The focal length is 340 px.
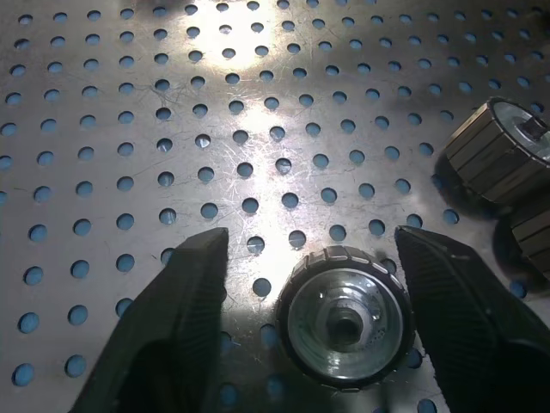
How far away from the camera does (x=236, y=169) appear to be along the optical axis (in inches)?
5.02

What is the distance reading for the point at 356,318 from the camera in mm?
91

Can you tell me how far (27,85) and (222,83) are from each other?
7.9 cm

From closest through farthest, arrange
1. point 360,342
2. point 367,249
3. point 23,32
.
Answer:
point 360,342, point 367,249, point 23,32

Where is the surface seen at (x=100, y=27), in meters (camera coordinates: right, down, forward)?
(-0.079, -0.082, 0.151)

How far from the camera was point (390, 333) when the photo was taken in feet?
0.291

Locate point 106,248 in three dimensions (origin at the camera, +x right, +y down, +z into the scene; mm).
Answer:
(-57, 13, 113)

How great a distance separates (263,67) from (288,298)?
4.04 inches

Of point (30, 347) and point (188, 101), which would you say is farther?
point (188, 101)

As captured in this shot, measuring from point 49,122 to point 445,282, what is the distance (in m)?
0.148

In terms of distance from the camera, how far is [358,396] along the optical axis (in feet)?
0.334

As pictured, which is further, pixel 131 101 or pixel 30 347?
pixel 131 101

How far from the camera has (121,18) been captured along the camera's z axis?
153 millimetres

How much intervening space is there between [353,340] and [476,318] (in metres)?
0.033

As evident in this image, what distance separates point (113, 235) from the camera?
0.115 meters

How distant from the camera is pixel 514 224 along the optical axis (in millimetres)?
117

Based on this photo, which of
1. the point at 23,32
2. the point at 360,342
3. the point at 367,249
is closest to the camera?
the point at 360,342

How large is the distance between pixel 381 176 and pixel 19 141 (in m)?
0.139

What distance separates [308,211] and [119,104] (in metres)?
0.087

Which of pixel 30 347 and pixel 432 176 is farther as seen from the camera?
pixel 432 176

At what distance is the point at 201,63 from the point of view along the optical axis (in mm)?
146

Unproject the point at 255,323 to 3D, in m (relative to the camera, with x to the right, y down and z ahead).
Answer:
(-0.006, 0.036, 0.106)

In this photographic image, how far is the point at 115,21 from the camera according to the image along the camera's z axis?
15.2 centimetres
